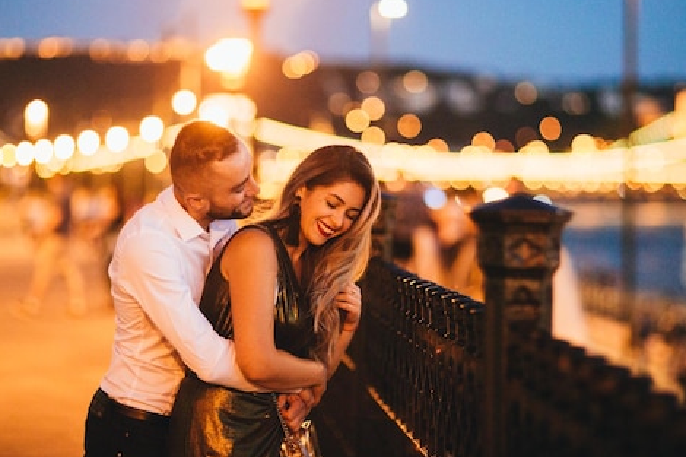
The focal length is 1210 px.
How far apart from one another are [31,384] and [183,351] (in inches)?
283

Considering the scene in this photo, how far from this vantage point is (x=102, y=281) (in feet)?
72.9

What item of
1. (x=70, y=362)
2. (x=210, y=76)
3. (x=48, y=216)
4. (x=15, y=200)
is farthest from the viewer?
(x=15, y=200)

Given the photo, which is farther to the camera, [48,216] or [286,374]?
[48,216]

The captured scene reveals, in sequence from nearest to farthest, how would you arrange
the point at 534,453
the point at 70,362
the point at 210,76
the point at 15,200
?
the point at 534,453 < the point at 70,362 < the point at 210,76 < the point at 15,200

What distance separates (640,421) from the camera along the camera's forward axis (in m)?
2.56

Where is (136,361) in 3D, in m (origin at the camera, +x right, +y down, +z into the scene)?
(-0.65, 0.42, 3.82)

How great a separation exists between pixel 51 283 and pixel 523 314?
19.2m

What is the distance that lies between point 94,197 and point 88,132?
1987 centimetres

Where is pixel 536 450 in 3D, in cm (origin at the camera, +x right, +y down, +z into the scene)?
(53, 61, 335)

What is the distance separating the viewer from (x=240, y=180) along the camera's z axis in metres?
3.68

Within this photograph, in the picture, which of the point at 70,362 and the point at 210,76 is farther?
the point at 210,76

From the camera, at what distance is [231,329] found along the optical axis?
3542 mm

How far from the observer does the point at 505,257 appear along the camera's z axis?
3716mm

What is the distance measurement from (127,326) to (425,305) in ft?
4.41

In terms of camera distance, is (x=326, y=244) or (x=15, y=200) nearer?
(x=326, y=244)

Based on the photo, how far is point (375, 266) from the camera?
6.20m

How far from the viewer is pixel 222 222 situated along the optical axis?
408 cm

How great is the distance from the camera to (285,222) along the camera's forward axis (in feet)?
12.1

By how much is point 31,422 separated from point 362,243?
5524 millimetres

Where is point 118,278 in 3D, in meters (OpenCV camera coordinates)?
(-0.69, 0.15, 3.74)

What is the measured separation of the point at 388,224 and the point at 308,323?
3.34 m

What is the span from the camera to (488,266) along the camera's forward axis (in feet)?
12.3
